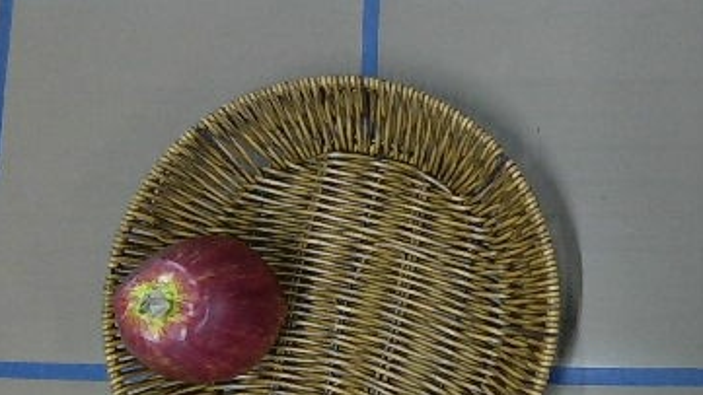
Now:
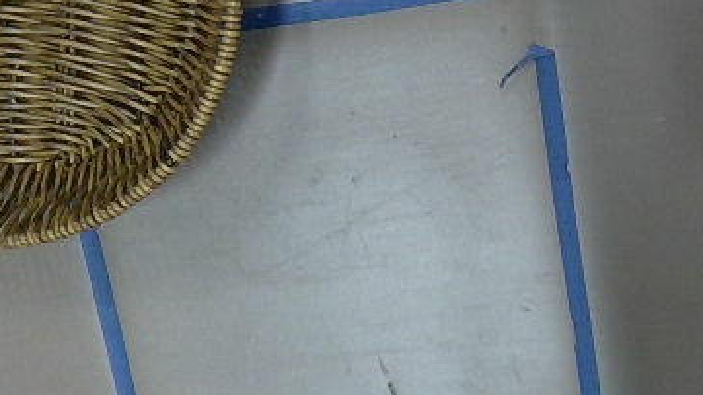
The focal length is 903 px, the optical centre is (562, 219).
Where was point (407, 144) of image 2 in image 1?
out of view
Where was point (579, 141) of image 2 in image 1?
out of view
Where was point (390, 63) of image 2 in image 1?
out of view
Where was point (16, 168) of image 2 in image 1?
out of view
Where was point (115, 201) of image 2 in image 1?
out of view
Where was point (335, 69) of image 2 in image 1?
out of view
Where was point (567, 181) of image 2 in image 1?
out of view
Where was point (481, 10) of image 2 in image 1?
out of view
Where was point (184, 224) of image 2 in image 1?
out of view
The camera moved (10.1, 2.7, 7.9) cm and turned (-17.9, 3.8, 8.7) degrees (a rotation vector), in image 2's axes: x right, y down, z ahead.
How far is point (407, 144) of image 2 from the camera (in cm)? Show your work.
Same point in image 1: out of view, so can't triangulate
Depth ≈ 44.0 cm
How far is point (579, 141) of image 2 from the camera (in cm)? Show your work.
Same point in image 1: out of view, so can't triangulate
Depth ≈ 43.8 cm
